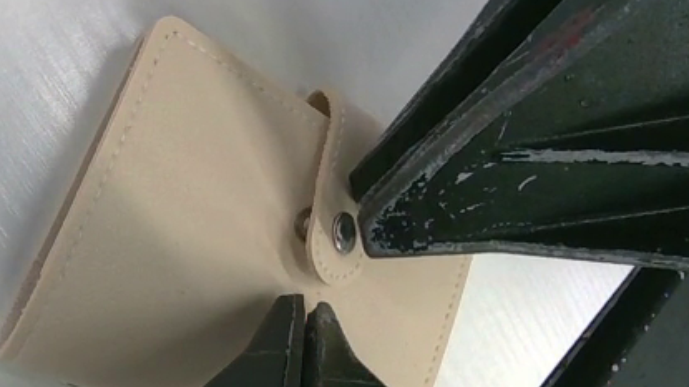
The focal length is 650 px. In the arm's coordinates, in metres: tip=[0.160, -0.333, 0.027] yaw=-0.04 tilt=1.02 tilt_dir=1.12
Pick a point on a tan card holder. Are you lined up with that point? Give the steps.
Tan card holder: at (173, 246)
Where the gripper would land, going straight down: (266, 313)
Error right in the image ≈ -0.031 m
Error up in the image ≈ 0.017 m
Image right, in the arm's axes = (cos(yaw), sin(yaw)) = (cos(-0.04), sin(-0.04)) = (0.999, -0.040)
Image up, in the arm's axes = (-sin(yaw), cos(yaw)) = (0.040, 0.999)
Move = error right * image right + error up * image up = -0.031 * (0.999, -0.040) + 0.017 * (0.040, 0.999) = (-0.030, 0.018) m
New position = tip + move = (0.160, -0.333) + (-0.030, 0.018) = (0.130, -0.315) m
Length of the move = sqrt((-0.030)^2 + 0.018^2) = 0.035 m
Lined up (within 0.02 m)? 0.035 >= 0.02, so no
